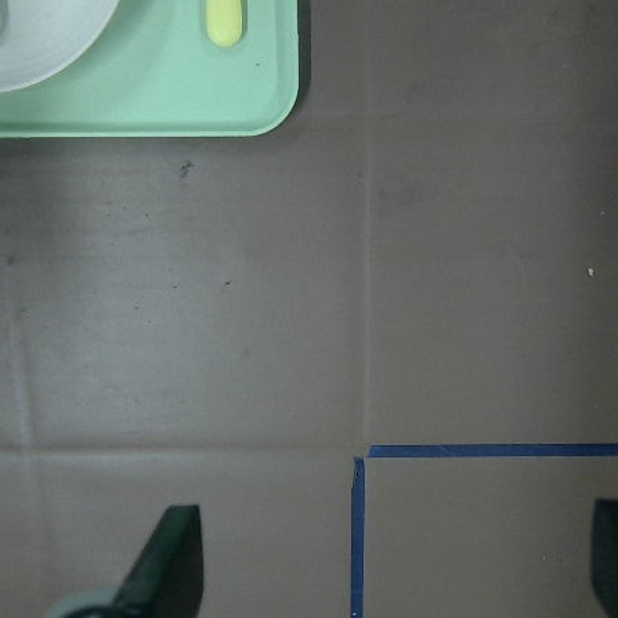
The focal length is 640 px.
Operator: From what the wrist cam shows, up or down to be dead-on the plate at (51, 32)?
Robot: Up
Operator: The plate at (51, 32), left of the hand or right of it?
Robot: Left
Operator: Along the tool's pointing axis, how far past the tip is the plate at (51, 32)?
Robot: 26.1 cm
